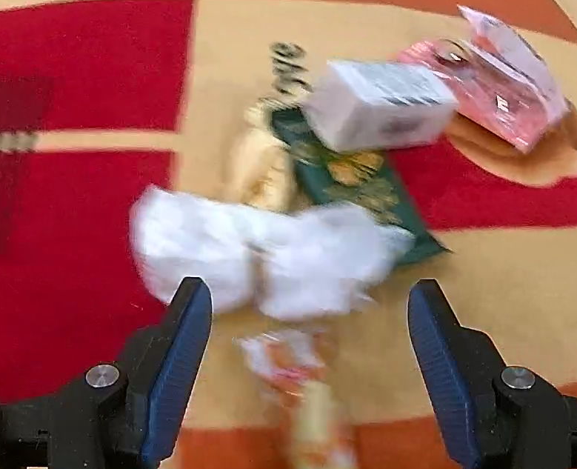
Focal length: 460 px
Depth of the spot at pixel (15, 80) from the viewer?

21.5 centimetres

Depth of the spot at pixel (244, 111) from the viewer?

22.4 centimetres

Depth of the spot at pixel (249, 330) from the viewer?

16.9 centimetres

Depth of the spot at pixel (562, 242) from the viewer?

20.6 centimetres

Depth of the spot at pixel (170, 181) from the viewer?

19.7 centimetres

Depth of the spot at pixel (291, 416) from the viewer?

14.1 centimetres

